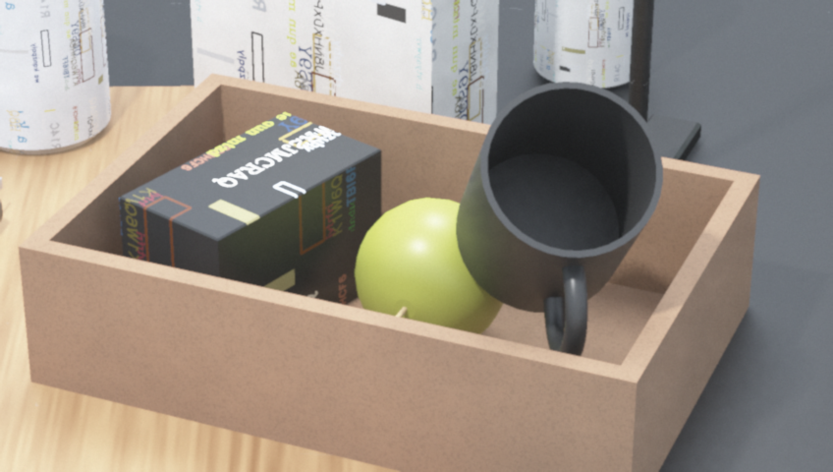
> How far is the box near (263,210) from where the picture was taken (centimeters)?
110.0
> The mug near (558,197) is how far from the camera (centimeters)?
110.5
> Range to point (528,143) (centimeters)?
109.2
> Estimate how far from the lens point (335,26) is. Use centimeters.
129.7
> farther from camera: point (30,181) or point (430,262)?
point (30,181)
